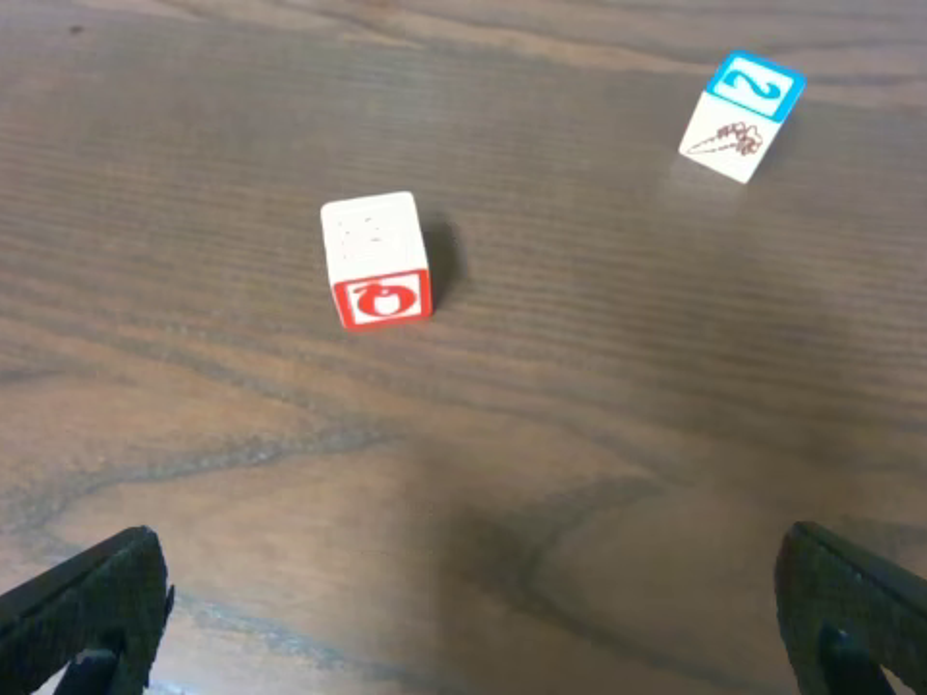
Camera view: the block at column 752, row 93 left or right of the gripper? right
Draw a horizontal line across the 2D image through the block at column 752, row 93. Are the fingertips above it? no
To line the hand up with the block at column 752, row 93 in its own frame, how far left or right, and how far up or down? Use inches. 4.0 in right and 2.4 in up
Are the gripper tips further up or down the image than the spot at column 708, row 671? up
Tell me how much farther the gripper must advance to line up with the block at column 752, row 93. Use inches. approx. 6.6 in
